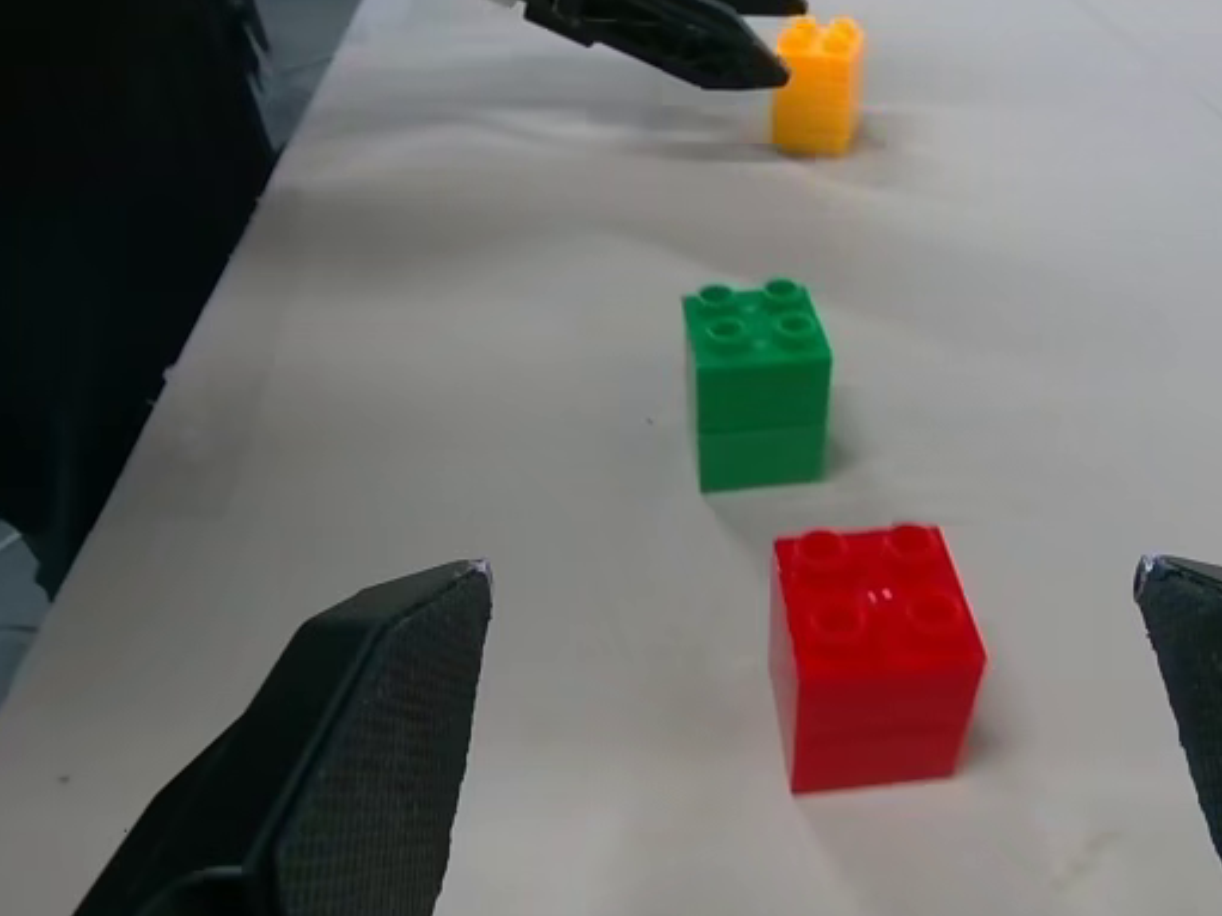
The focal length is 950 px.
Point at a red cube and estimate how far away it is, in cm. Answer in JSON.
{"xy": [876, 654], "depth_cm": 14.8}
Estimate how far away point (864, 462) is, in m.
0.242
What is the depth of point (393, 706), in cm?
7.4
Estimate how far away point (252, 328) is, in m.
0.290
